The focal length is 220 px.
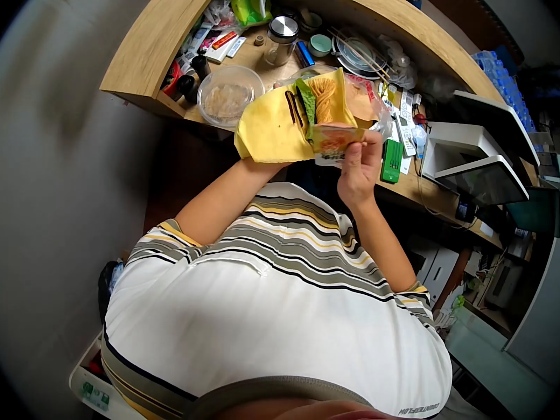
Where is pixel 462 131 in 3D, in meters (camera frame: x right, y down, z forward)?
(0.554, -0.234, 0.440)

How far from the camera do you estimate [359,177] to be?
0.27 meters

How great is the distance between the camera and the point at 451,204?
70.5 cm

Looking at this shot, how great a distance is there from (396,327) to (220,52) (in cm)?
72.0

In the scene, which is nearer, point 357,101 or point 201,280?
point 201,280

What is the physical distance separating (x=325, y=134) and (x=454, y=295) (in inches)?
69.71

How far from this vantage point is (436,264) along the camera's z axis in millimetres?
1286

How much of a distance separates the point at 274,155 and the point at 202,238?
18.1 centimetres

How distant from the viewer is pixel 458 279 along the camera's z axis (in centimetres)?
113.5

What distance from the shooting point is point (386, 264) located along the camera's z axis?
1.081 feet

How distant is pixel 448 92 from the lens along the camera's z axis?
1.587 ft

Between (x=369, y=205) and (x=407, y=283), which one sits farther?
(x=407, y=283)

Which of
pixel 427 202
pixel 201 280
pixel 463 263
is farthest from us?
pixel 463 263

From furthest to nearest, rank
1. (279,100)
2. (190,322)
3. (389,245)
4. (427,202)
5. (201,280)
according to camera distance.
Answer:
(427,202), (389,245), (279,100), (201,280), (190,322)

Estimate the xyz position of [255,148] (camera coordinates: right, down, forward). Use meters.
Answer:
(-0.035, -0.088, 0.300)

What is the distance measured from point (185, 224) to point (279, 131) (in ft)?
0.72

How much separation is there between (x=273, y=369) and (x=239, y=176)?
27.3 centimetres

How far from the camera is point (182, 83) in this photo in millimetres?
410

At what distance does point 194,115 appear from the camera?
0.53 meters

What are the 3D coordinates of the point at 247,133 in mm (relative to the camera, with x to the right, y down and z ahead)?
(-48, -111, 301)

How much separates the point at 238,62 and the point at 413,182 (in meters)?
0.70

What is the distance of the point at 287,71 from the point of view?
1.746 feet

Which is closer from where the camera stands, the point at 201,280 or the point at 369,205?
the point at 201,280
